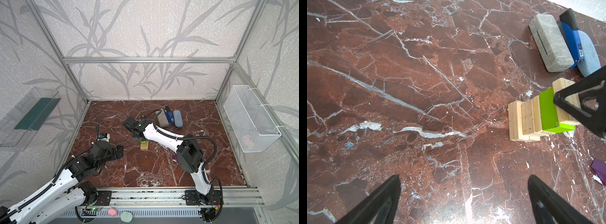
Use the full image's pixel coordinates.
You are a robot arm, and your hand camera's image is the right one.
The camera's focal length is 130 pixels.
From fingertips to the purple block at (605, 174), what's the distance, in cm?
37.9
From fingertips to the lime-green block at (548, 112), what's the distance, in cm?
17.0
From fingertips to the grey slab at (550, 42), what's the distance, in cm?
40.2
